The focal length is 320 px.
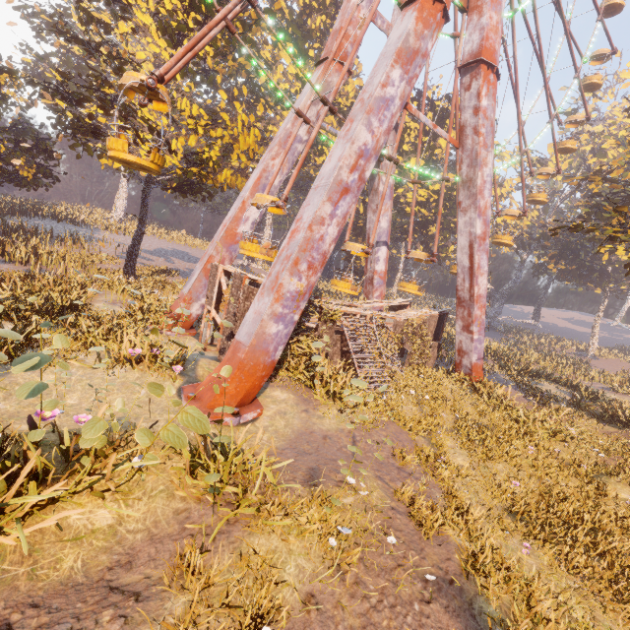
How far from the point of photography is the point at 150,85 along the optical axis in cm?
952

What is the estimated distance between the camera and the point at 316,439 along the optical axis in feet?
31.0

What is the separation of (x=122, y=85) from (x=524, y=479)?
720 inches

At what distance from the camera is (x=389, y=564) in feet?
18.3

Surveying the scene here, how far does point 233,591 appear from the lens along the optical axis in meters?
4.43

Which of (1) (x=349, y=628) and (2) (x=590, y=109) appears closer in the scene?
(1) (x=349, y=628)

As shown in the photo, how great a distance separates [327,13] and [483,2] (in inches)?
1307

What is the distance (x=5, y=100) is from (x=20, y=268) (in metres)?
11.4

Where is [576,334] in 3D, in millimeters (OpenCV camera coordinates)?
(56315, 4136, 67875)

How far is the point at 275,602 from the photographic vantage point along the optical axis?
4.27 m

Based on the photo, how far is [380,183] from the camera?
67.2 feet

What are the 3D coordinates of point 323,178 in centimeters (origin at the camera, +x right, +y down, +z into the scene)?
(29, -472, 1091)

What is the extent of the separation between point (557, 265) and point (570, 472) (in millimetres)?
47396

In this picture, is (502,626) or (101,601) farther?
(502,626)

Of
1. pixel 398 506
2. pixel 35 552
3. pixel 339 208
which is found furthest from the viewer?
pixel 339 208

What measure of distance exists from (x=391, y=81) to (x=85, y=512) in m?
14.5

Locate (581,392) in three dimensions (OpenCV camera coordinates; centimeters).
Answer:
(1938, 562, 2292)

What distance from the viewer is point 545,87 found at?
2153 cm

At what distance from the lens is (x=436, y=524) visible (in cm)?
669

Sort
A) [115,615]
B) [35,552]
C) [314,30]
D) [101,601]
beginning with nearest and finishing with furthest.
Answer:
[115,615]
[101,601]
[35,552]
[314,30]

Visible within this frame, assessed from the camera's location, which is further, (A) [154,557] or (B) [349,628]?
(A) [154,557]

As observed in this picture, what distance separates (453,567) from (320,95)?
1537cm

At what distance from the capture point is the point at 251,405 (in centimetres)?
1011
